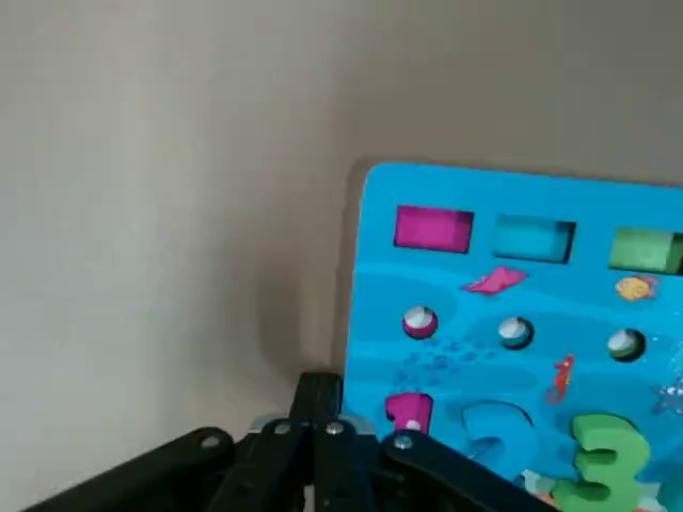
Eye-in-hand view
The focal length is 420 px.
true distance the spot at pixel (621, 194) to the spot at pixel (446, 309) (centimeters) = 7
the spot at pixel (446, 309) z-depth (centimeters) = 14
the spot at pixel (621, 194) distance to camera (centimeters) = 13
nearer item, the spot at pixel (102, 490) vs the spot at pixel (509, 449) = spot at pixel (102, 490)
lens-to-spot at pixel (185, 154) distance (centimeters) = 14
